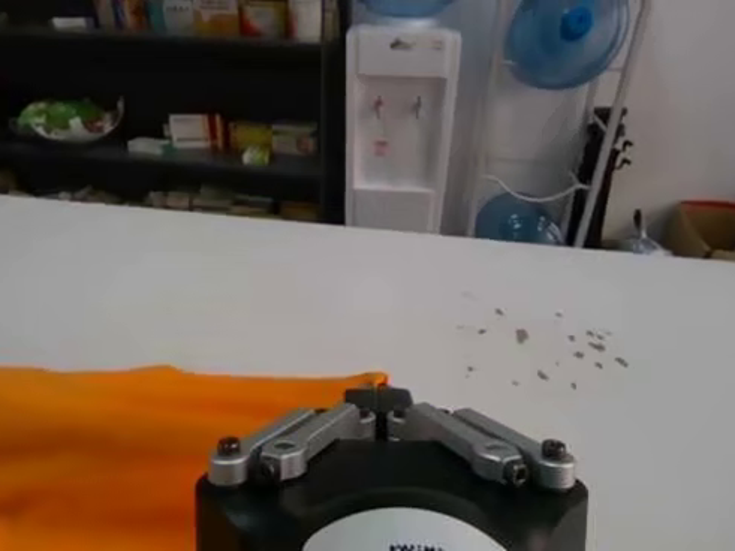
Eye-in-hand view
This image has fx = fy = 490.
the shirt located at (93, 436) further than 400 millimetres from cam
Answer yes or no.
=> no
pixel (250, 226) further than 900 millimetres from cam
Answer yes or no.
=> no
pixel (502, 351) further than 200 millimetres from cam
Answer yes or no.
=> yes
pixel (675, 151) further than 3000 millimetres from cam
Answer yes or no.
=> no
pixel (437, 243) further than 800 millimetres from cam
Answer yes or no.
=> no
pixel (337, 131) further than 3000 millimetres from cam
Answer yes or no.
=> no
